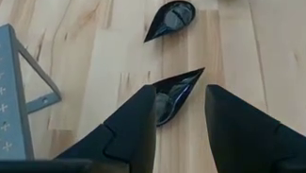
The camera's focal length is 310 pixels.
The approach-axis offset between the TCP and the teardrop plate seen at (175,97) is 21.3 cm.
